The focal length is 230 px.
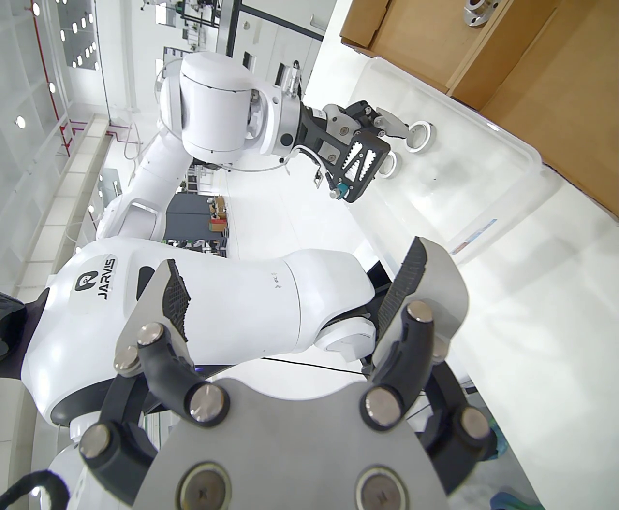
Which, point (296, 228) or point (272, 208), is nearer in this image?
point (296, 228)

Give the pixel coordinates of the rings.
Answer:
[419, 132]

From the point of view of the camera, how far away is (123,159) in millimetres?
4986

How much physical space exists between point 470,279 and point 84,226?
19.883 ft

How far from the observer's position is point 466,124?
1.002 feet

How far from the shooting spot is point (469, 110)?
223 mm

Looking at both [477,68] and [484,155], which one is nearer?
[477,68]

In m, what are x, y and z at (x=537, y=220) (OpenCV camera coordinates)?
(0.273, -0.029, 0.239)

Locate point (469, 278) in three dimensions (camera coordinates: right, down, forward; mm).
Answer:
(243, 44, 311)

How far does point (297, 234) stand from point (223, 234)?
2448mm

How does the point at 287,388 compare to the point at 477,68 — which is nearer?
the point at 477,68

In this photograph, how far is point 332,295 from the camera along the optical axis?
47.8 centimetres

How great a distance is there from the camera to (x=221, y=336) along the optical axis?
39.7cm

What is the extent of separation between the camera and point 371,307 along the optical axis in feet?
1.751

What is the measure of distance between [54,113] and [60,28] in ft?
4.924

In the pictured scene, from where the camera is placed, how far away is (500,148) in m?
0.269

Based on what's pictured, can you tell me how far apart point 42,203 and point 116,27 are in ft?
10.946

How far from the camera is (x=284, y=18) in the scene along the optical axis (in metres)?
0.710
